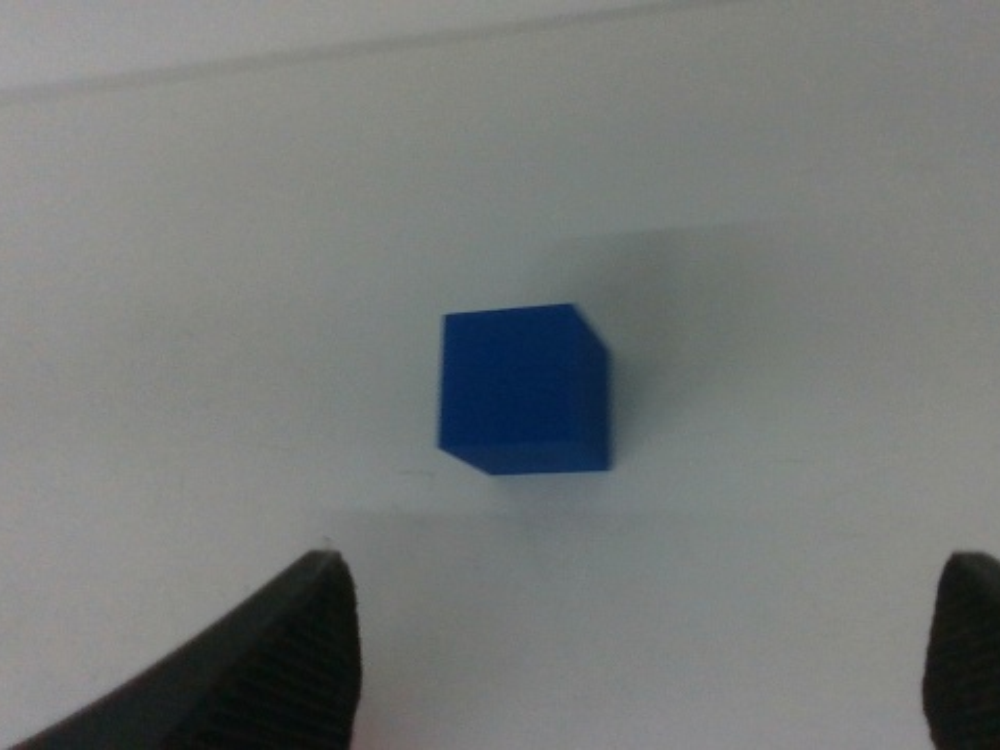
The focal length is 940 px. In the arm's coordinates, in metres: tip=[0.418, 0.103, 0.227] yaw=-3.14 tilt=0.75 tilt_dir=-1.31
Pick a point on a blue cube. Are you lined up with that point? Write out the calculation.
Blue cube: at (523, 390)
Spot straight below the gripper: (762, 704)
Offset right in the image ≈ -0.070 m
Offset up in the image ≈ 0.099 m
Image right, in the arm's axes = (cos(yaw), sin(yaw)) = (cos(-3.14), sin(-3.14)) = (-1.000, -0.002)
Image up, in the arm's axes = (-sin(yaw), cos(yaw)) = (0.002, -1.000)
Move = offset right * image right + offset up * image up = -0.070 * (-1.000, -0.002) + 0.099 * (0.002, -1.000) = (0.070, -0.099) m
Target = tip + move = (0.418, 0.103) + (0.070, -0.099) = (0.488, 0.004) m
Length of the move = sqrt(0.070^2 + (-0.099)^2) = 0.121 m
Lined up (within 0.02 m)? 0.121 >= 0.02, so no
